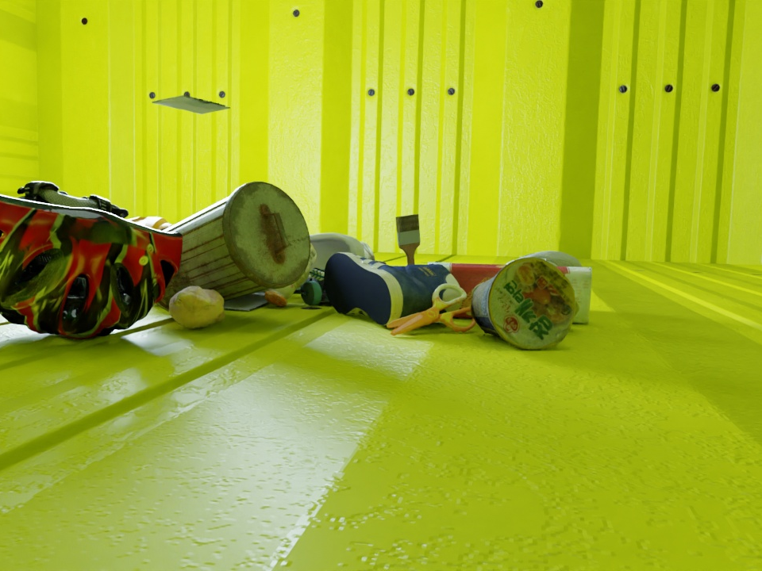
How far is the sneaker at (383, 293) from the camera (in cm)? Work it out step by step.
Edge pixels: (324, 268), (459, 284)
Real span parallel to the image plane ≈ 18.6 cm
Apparent span = √((459 - 324)² + (284 - 268)²) = 136 px
Focal length ≈ 730 px
Distance from the camera = focal length × real span / apparent span = 730 × 18.6 / 136 = 99.8 cm
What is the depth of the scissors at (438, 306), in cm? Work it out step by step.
Edge pixels: (385, 326), (476, 322)
Real span parallel to the image plane ≈ 10.9 cm
Apparent span = √((476 - 385)² + (326 - 322)²) = 91 px
Distance from the camera = focal length × real span / apparent span = 730 × 10.9 / 91 = 87.4 cm
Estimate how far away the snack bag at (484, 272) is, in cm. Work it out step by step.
Edge pixels: (440, 264), (591, 269)
Real span parallel to the image plane ≈ 20.8 cm
Apparent span = √((591 - 440)² + (269 - 264)²) = 151 px
Distance from the camera = focal length × real span / apparent span = 730 × 20.8 / 151 = 100.6 cm
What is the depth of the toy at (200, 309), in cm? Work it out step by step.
Edge pixels: (168, 307), (224, 307)
Real span parallel to the image plane ≈ 6.6 cm
Apparent span = 224 - 168 = 56 px
Distance from the camera = focal length × real span / apparent span = 730 × 6.6 / 56 = 86.0 cm
